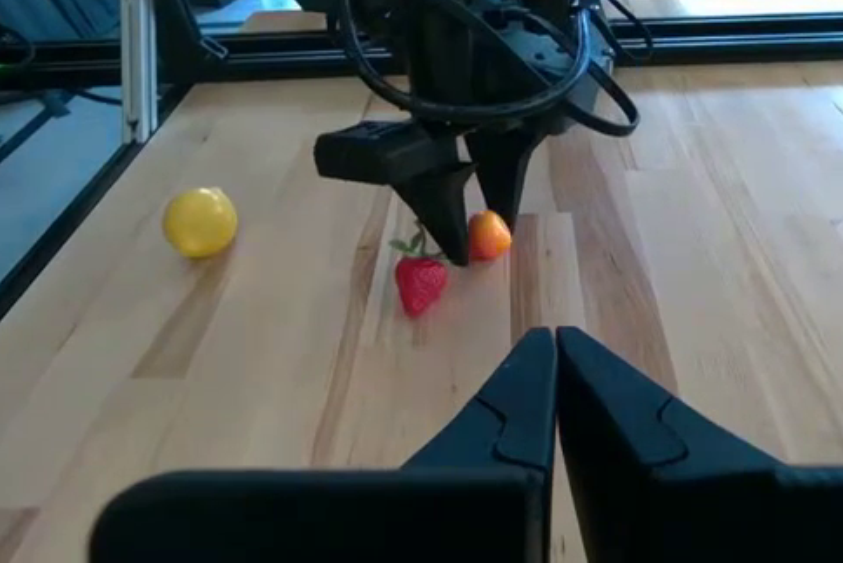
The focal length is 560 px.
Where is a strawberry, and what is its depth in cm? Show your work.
Location: (420, 269)
Edge pixels: (398, 282), (440, 261)
Apparent size = √((440 − 398)² + (282 − 261)²) = 47 px
Physical size ≈ 2.7 cm
Depth = focal length × physical size / apparent size = 560 × 2.7 / 47 = 32.2 cm
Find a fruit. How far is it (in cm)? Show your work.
Location: (201, 213)
Edge pixels: (200, 189), (200, 257)
Apparent size = 257 − 189 = 68 px
Physical size ≈ 4.5 cm
Depth = focal length × physical size / apparent size = 560 × 4.5 / 68 = 37.1 cm
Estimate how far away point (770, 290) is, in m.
0.343
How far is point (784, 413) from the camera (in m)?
0.283
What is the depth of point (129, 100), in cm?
49.1
